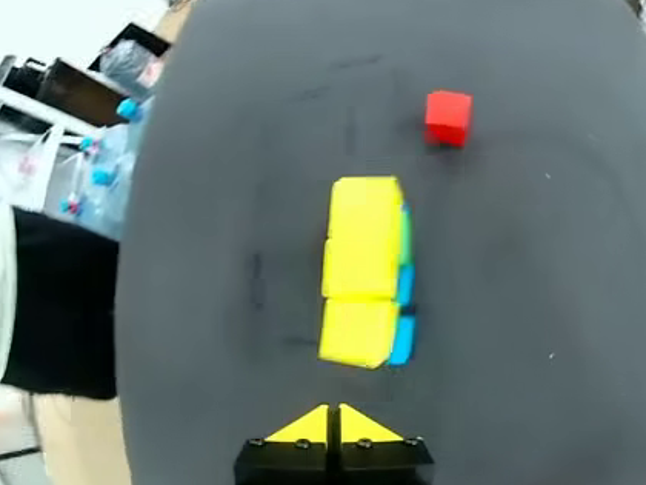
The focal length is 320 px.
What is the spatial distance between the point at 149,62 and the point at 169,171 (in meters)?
1.674

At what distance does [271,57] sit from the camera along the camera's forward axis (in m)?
0.330

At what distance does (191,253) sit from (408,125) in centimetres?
23.7

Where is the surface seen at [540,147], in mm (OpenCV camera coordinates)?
(175, -85, 214)

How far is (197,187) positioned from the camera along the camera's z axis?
0.324 meters

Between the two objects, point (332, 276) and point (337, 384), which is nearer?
point (332, 276)

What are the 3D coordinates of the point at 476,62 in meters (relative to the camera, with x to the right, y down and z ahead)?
(0.140, -0.175, 0.247)

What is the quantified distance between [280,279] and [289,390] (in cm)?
9.3

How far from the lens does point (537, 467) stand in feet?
0.534

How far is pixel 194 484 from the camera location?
262mm

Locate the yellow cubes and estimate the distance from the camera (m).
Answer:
[363, 239], 0.157 m

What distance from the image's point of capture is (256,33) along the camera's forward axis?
1.158 ft

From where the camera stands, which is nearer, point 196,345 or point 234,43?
point 196,345

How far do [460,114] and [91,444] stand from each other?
2.403 metres

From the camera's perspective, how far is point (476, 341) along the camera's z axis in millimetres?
206

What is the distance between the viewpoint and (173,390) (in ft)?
0.952

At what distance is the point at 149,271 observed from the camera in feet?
1.082
